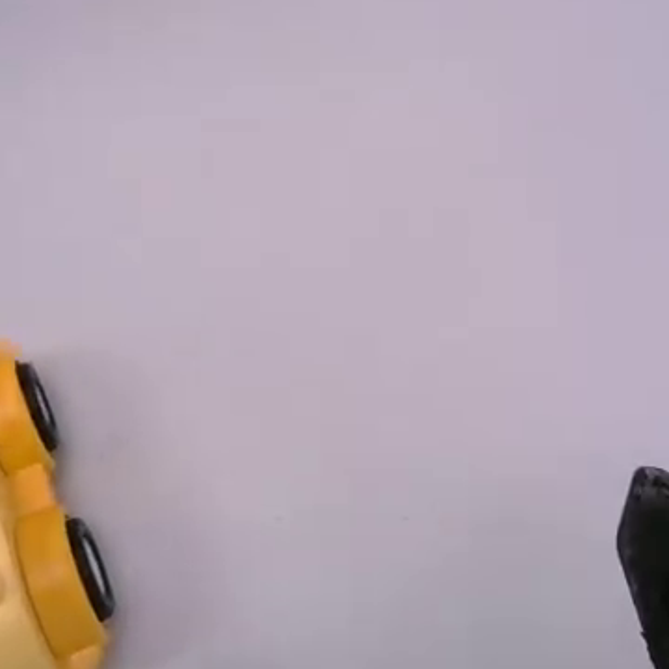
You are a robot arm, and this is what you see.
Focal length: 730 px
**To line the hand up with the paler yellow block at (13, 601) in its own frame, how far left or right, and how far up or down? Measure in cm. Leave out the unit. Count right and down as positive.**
-5.6, 6.7

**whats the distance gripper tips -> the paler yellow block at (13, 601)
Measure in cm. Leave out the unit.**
9.5

